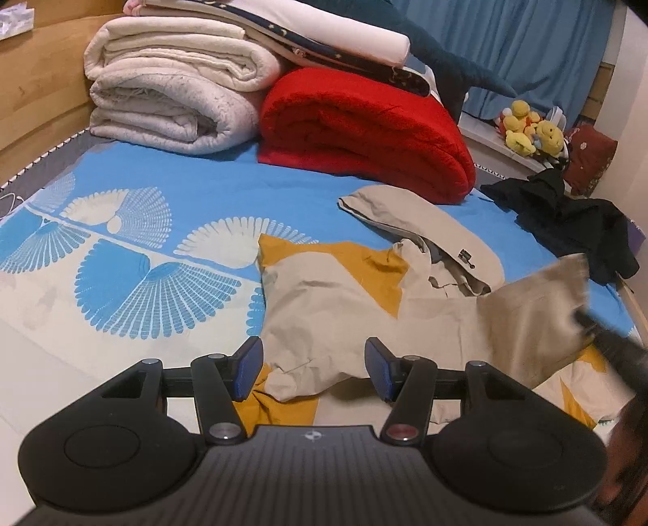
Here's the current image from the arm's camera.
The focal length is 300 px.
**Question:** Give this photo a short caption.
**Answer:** Beige and yellow jacket on a bed

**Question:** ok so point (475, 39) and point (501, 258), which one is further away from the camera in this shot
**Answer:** point (475, 39)

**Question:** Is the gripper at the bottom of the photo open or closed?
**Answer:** The gripper is open, with a gap between its two fingertips.

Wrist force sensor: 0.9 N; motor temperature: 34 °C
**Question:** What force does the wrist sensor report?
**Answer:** The wrist force sensor reports 0.9 N.

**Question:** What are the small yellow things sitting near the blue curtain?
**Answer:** Plush toys

